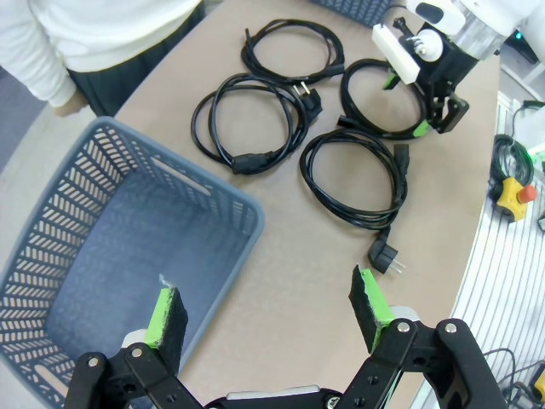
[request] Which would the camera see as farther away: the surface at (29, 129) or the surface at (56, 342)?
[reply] the surface at (29, 129)
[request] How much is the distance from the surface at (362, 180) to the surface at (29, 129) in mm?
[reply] 1693mm
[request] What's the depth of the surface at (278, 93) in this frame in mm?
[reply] 437mm
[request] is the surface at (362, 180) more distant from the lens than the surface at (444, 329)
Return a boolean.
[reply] true
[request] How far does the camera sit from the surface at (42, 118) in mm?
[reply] 1265mm
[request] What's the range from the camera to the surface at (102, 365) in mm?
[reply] 83mm
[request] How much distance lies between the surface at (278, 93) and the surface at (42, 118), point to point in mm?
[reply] 1528mm
